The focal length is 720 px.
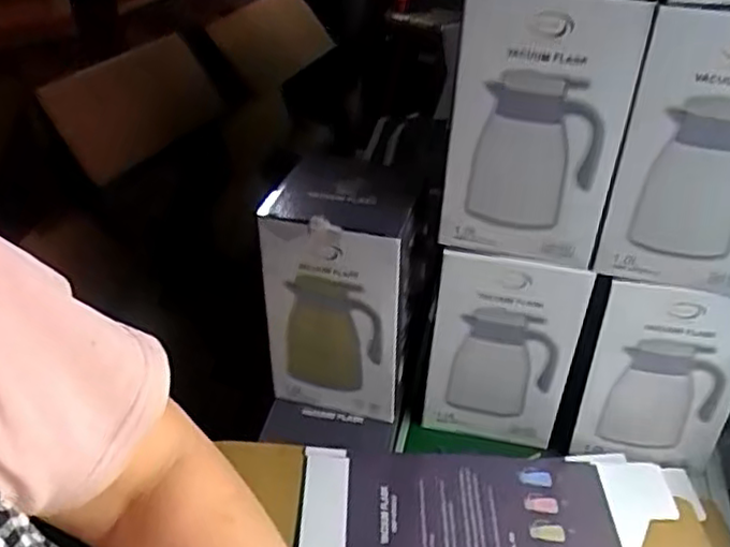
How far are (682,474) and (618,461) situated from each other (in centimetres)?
9.5

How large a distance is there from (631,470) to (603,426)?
0.181 feet

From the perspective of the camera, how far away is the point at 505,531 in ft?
2.342

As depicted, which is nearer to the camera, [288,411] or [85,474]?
[85,474]

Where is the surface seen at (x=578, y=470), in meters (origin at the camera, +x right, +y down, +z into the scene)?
(0.232, 0.214, 0.787)

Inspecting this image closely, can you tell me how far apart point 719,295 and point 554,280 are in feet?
0.506

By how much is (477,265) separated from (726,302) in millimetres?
240

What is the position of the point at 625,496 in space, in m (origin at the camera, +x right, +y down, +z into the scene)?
(0.272, 0.233, 0.756)

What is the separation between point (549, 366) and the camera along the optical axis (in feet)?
2.607

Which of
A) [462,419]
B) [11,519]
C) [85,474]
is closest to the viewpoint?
[11,519]

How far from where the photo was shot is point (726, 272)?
2.231ft

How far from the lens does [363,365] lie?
82.9 centimetres

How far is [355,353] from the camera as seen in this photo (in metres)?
0.827

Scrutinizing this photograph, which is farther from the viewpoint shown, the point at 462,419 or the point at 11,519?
the point at 462,419

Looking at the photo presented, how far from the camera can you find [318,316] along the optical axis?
0.814m

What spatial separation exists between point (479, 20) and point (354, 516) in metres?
0.489

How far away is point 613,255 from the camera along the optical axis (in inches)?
27.74

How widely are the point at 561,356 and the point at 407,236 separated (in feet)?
0.723

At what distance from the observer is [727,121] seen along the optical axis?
597 millimetres

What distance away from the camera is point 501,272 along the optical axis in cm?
75.0

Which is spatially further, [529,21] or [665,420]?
[665,420]

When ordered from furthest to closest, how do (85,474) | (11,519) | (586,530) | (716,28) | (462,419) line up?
(462,419) > (586,530) > (716,28) > (85,474) > (11,519)

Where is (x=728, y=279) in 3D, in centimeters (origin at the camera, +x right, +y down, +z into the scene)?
(34.3, 0.6, 68.2)
